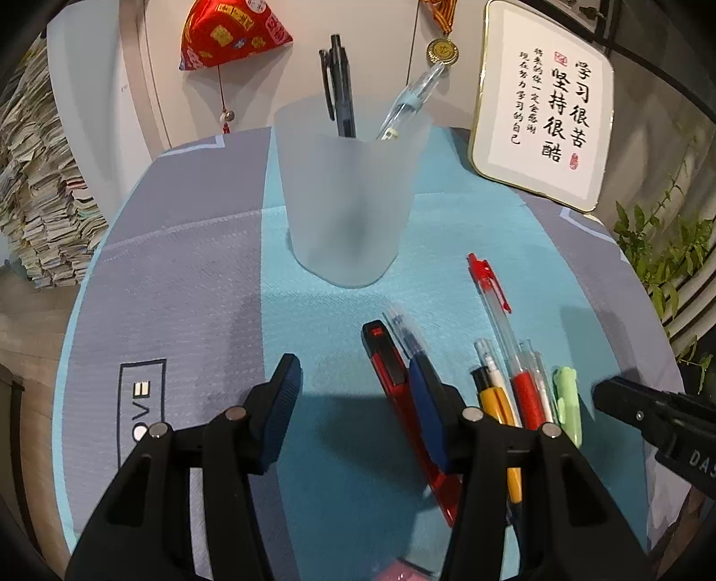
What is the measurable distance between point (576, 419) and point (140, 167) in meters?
0.749

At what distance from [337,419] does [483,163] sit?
0.903 feet

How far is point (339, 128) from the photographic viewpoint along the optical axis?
13.3 centimetres

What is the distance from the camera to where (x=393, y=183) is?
0.116m

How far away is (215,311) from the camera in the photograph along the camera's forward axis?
0.489 ft

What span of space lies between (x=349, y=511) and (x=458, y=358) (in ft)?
0.327

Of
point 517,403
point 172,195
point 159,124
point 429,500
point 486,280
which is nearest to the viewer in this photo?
point 429,500

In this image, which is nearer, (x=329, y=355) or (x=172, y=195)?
(x=329, y=355)

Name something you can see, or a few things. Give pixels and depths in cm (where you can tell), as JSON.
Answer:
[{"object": "framed calligraphy plaque", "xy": [542, 98], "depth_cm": 19.5}, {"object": "yellow pen", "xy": [497, 397], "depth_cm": 12.4}, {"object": "red pyramid charm", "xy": [228, 31]}, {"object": "clear blue pen", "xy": [410, 101]}, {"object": "medal", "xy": [442, 50]}, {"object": "black pen", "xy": [338, 85], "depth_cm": 11.7}]

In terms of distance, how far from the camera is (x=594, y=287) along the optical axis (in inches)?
7.28

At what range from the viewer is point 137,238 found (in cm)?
17.8

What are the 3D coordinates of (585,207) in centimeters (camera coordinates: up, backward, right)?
(10.7, -24.7, 28.5)

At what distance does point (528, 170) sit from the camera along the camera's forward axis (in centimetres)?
24.2

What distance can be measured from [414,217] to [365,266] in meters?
0.080

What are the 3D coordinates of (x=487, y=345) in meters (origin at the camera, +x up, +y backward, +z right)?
(-0.032, -0.148, 0.076)

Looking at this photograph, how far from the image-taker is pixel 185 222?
190mm

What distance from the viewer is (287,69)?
14.90 inches

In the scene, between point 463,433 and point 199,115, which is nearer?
point 463,433
